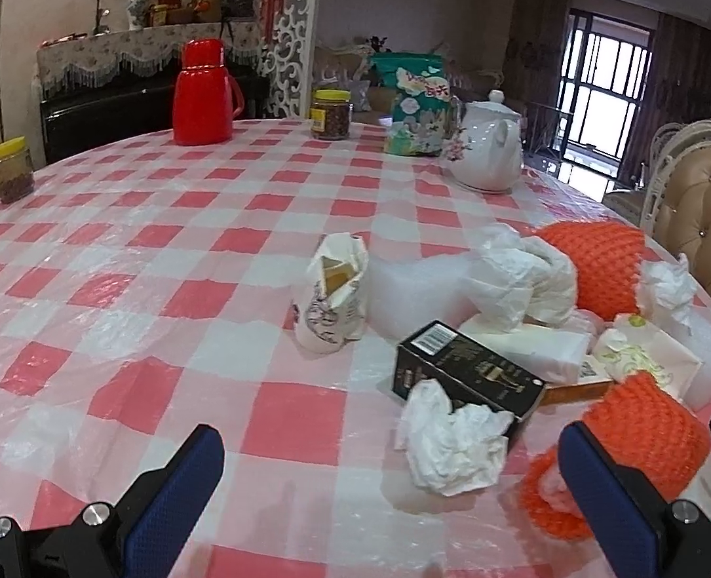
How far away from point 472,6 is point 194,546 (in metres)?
5.94

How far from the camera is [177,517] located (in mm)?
79

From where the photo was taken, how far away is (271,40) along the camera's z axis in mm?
2362

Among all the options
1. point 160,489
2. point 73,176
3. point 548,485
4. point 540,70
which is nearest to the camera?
point 160,489

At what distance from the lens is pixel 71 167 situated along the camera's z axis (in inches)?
27.74

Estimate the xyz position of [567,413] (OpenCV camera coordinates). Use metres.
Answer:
(0.143, 0.084, 0.238)

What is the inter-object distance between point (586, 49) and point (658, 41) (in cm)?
113.4

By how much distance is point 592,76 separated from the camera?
13.958 ft

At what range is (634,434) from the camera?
0.16m

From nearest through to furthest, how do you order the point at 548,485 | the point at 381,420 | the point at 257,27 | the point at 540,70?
the point at 548,485
the point at 381,420
the point at 257,27
the point at 540,70

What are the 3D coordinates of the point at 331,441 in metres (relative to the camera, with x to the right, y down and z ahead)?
(-0.015, 0.086, 0.218)

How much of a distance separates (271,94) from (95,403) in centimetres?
279.0

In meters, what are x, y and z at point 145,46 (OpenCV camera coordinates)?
(-1.314, -1.497, 1.906)

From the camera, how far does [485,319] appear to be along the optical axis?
0.893ft

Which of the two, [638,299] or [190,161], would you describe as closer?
[638,299]

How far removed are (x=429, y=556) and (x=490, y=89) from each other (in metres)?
6.05

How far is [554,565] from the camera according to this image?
0.488 feet

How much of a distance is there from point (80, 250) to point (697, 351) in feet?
2.03

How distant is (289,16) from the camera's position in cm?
217.6

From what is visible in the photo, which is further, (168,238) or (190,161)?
(190,161)

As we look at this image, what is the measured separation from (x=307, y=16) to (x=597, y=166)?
434.1 centimetres

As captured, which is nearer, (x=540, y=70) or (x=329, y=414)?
(x=329, y=414)

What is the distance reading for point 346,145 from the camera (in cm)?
81.7
